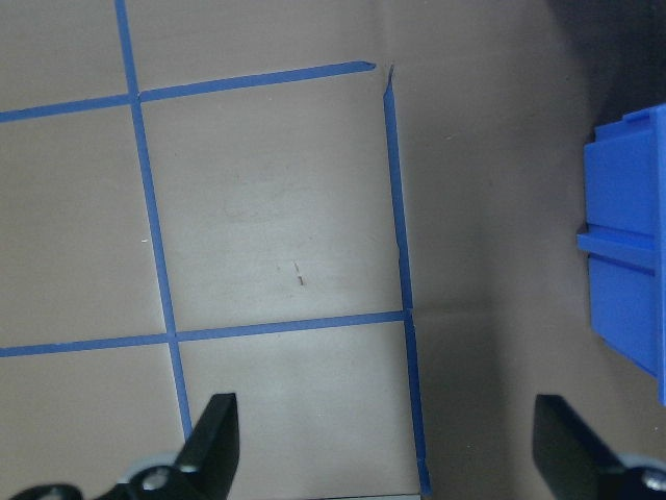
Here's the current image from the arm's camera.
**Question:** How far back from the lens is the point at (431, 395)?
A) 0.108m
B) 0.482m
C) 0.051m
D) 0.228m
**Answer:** B

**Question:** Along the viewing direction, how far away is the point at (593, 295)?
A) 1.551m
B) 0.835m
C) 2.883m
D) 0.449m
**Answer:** D

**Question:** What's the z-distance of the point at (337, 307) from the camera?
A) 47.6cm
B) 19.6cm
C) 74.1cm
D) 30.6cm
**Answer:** A

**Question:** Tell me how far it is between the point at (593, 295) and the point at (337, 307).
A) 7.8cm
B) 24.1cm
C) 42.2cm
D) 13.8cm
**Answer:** B

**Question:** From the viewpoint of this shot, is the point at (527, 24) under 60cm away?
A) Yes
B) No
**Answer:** A

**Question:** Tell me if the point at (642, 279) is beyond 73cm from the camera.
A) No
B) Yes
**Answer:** A

